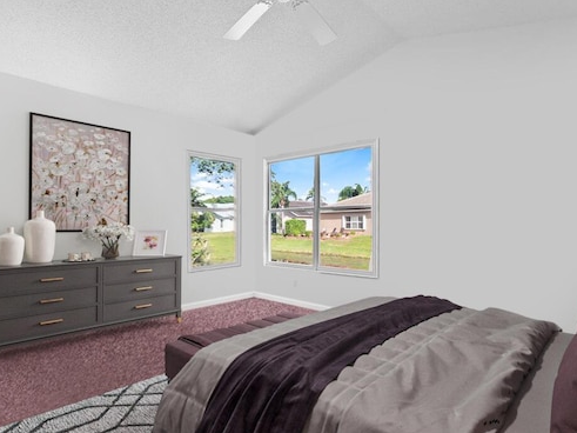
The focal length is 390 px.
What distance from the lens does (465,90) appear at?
4008mm

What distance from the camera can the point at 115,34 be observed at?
335cm

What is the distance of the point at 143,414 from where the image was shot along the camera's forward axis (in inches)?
83.6

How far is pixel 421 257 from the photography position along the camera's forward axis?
4224 mm

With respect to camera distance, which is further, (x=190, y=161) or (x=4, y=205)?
(x=190, y=161)

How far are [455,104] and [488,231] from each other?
132 centimetres

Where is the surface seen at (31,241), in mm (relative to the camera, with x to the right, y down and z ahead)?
(-2279, 224, 3349)

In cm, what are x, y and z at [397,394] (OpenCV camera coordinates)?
(34, 56, 123)

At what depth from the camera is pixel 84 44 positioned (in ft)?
10.9

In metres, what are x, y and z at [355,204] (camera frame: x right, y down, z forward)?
(0.83, -0.15, 4.93)

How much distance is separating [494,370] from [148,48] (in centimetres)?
367

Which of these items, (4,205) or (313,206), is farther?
(313,206)

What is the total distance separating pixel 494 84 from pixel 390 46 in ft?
3.98

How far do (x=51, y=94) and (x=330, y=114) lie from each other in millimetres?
3108

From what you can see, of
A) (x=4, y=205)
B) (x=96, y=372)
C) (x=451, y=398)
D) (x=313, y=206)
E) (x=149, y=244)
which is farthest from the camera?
(x=313, y=206)

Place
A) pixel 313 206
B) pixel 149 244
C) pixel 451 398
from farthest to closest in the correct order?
1. pixel 313 206
2. pixel 149 244
3. pixel 451 398

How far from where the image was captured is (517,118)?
3719 mm

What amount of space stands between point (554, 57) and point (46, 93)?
4638 millimetres

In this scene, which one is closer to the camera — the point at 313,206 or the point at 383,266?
the point at 383,266

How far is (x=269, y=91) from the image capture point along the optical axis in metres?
4.85

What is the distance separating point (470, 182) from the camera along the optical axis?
3955mm

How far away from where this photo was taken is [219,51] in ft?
13.0

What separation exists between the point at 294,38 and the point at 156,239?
2.63 metres
